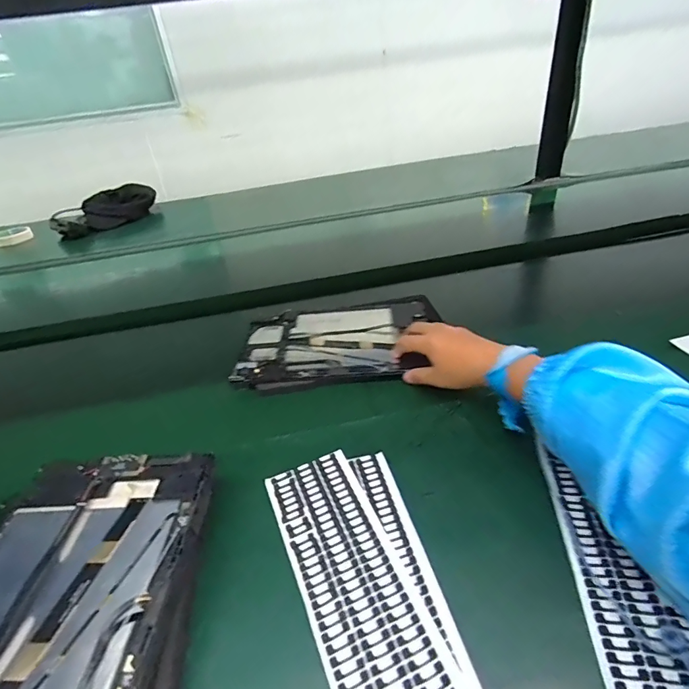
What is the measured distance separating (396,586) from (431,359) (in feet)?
0.708

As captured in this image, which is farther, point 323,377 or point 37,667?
point 323,377

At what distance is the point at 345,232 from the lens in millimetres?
1261

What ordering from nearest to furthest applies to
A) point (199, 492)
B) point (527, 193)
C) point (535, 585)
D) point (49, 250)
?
point (535, 585) → point (199, 492) → point (527, 193) → point (49, 250)

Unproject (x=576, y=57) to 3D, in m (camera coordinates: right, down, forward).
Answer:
(0.459, -0.568, 0.827)

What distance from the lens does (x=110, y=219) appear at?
106.5cm

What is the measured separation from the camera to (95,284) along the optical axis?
5.593 feet

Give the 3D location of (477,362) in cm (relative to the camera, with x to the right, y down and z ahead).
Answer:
(12.8, 1.8, 40.4)

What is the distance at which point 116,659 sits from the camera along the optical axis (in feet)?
0.761

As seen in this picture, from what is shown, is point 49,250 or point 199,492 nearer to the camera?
point 199,492

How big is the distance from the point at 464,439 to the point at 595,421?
0.118 meters

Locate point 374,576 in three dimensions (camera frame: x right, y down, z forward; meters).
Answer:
(0.021, 0.161, 0.291)

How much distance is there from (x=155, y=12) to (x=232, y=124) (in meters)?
0.460

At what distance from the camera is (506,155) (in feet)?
3.882

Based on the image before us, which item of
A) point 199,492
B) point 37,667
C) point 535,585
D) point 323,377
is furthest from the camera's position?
point 323,377

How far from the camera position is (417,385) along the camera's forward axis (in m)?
0.457

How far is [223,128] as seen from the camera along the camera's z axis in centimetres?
191.7

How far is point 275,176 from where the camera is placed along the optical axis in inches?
83.18

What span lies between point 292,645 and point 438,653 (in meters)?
0.090

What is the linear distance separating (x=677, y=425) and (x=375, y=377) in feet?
0.896

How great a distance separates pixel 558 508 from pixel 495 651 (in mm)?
113

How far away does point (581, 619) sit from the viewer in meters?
0.262
